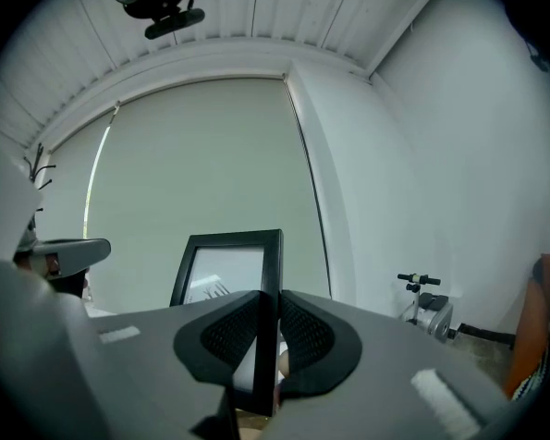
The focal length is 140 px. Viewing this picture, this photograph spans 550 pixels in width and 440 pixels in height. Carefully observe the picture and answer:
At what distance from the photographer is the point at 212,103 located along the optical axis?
2.761ft

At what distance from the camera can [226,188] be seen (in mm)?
756

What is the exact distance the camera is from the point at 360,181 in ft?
2.225

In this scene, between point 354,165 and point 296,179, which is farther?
point 296,179

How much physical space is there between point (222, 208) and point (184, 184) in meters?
0.284

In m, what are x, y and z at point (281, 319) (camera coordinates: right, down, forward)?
(0.006, 0.080, 0.098)

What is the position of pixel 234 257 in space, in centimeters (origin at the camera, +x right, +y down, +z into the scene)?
(-3.8, 3.5, 12.5)

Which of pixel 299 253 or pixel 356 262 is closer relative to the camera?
pixel 356 262

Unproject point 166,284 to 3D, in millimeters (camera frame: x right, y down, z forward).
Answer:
(-594, 353, 606)

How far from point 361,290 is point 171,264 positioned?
99.4 centimetres

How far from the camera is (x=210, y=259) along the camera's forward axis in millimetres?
127

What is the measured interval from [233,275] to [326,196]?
0.752 m

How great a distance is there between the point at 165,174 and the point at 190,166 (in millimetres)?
178

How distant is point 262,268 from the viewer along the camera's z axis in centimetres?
11.7

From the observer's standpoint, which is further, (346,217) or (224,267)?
(346,217)

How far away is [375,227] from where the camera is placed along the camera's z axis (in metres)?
0.647

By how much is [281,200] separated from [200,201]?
46.2cm

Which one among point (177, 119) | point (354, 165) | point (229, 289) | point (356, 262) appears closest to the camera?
point (229, 289)

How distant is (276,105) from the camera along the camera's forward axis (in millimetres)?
925

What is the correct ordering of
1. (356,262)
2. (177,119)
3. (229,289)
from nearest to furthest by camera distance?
(229,289)
(356,262)
(177,119)

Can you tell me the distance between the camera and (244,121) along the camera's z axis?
0.853 m

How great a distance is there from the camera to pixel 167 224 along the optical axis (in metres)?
0.668

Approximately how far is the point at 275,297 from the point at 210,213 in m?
0.716
